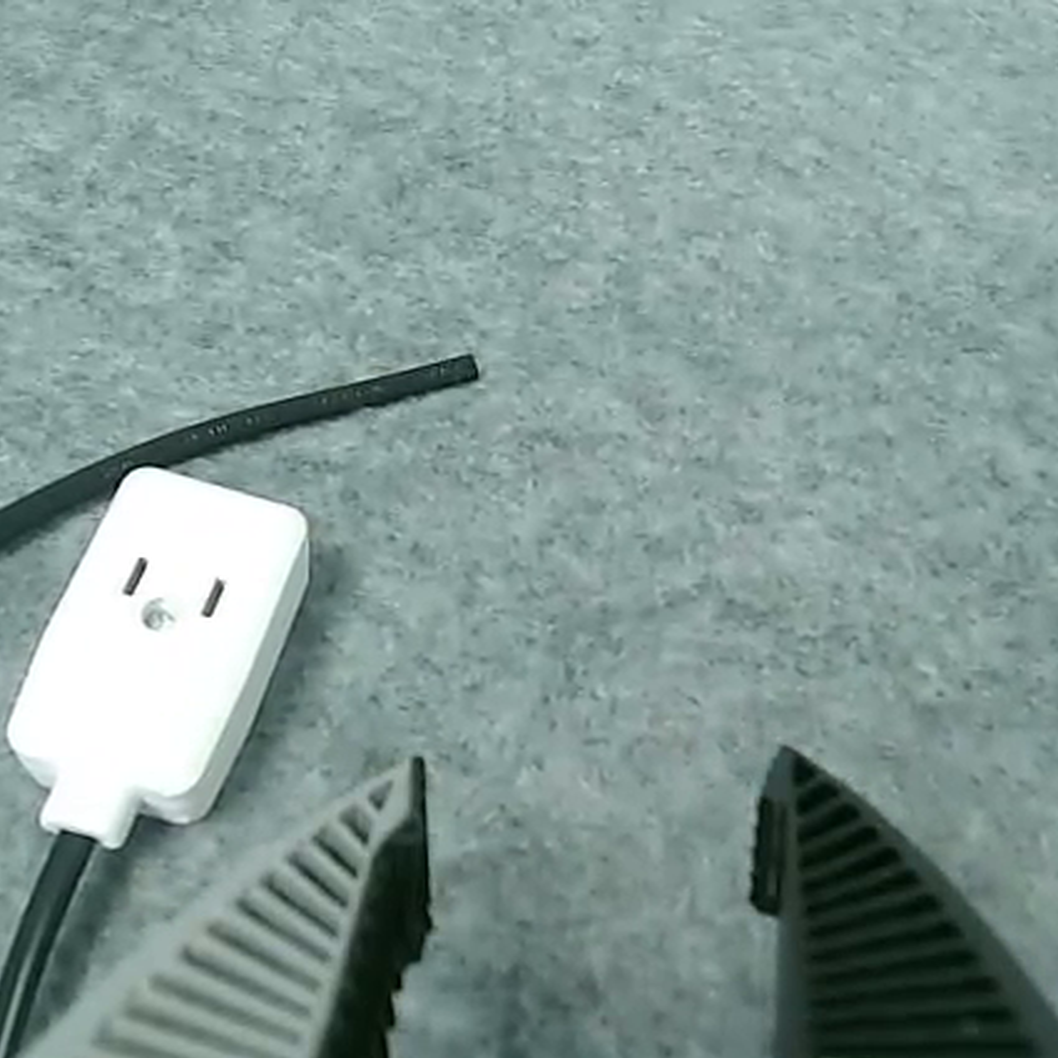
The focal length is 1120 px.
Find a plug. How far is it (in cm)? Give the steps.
Pixel: (168, 628)
Edges: (83, 835), (224, 489)
Size in pixels = sqrt((224 - 83)**2 + (835 - 489)**2) = 374 px
Real size ~ 5.4 cm
Distance = focal length * real size / size in pixels = 1120 * 5.4 / 374 = 16.2 cm
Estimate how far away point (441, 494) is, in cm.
20.5
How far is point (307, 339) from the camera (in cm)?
21.8
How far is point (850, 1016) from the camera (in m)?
0.088
